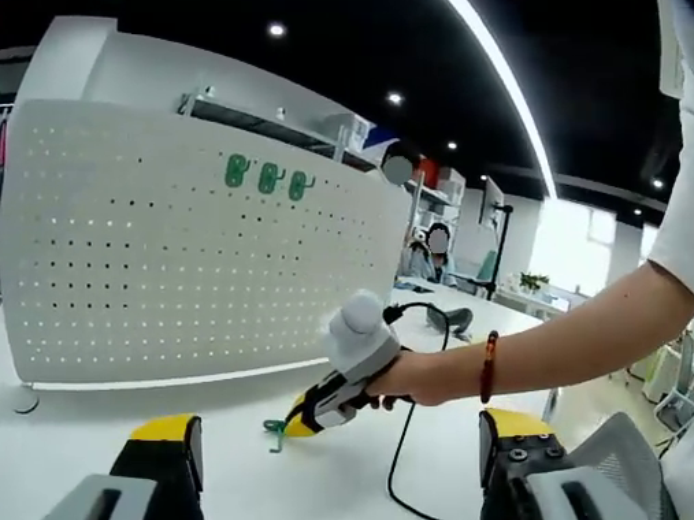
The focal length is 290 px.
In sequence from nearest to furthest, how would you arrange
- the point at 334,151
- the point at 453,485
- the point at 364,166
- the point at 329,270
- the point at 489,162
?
1. the point at 453,485
2. the point at 329,270
3. the point at 334,151
4. the point at 364,166
5. the point at 489,162

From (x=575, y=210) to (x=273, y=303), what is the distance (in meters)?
6.22

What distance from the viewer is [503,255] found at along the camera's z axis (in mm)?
5308

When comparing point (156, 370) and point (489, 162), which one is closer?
point (156, 370)

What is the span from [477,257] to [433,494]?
585.3 cm

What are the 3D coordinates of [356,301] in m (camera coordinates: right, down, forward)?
(0.009, 0.038, 0.260)

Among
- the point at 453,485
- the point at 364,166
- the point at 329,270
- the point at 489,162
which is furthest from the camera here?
the point at 489,162

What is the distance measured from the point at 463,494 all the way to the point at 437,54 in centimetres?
331.5

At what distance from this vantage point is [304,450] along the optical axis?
0.30m

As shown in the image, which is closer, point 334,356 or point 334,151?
point 334,356

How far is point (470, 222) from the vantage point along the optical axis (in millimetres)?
5680

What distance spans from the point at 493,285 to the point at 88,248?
7.611ft

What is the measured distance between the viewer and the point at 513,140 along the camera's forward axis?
3.73 metres

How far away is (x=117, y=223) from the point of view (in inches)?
10.26

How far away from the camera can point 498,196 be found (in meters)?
2.13

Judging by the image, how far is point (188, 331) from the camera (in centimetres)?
35.3

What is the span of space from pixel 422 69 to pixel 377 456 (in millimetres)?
3526

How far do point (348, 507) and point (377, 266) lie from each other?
45.1 cm

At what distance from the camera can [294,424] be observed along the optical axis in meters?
0.29

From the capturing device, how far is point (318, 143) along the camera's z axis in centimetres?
276.4

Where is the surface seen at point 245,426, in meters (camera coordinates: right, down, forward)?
(-0.131, 0.214, 0.314)

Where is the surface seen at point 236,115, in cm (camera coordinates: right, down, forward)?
(-91.4, -123.6, 210.1)

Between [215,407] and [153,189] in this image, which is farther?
[215,407]
